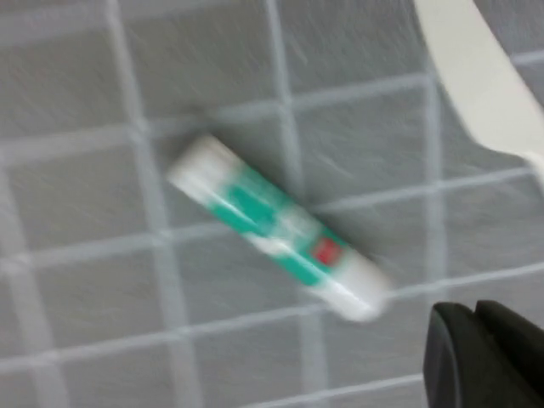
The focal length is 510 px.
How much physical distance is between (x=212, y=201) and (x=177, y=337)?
5.7 cm

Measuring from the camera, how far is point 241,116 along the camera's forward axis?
17.7 cm

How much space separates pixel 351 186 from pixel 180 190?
6.2 cm

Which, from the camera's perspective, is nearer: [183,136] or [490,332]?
[490,332]

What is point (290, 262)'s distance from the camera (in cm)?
18.8

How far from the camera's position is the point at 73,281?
0.607 ft

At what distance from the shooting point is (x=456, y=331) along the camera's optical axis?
0.10 metres

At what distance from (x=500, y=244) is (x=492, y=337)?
0.12 metres

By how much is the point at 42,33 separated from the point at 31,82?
1.6 centimetres

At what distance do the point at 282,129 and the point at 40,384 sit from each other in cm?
13.1

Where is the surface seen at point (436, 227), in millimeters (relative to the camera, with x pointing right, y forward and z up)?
(64, 198, -6)

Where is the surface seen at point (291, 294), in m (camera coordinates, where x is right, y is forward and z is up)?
(0.009, 0.198, -0.032)

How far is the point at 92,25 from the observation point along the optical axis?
164mm

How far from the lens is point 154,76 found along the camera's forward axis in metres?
0.17

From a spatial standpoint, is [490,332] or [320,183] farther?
[320,183]

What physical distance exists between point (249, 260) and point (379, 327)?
6.0cm

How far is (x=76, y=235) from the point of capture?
0.18 meters

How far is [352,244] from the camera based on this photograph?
0.20 m

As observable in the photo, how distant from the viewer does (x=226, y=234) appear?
18.8cm

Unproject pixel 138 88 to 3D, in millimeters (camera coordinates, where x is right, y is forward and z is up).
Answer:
(-43, 171, 41)
